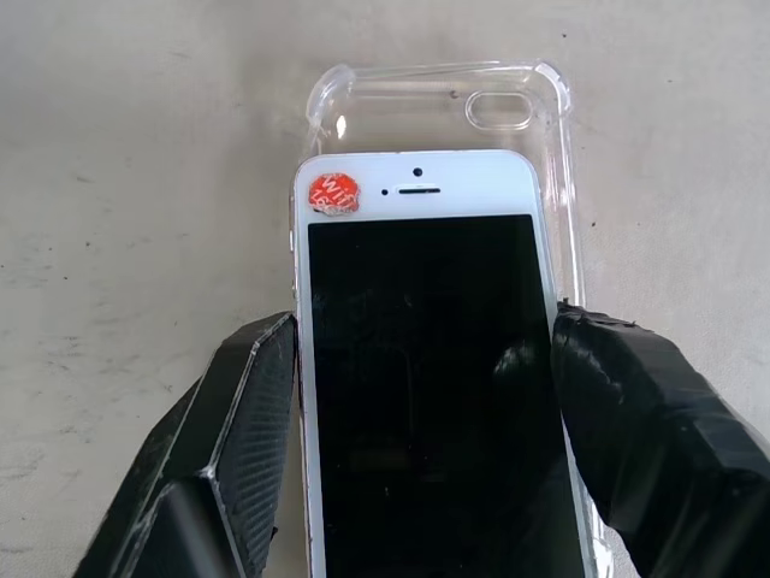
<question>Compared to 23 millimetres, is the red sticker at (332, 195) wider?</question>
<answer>No.</answer>
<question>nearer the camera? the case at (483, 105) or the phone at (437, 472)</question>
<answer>The phone.</answer>
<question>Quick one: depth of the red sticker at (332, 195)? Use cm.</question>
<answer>10.4 centimetres.</answer>
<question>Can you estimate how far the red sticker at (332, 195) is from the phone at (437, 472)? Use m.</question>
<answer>0.061 metres.</answer>
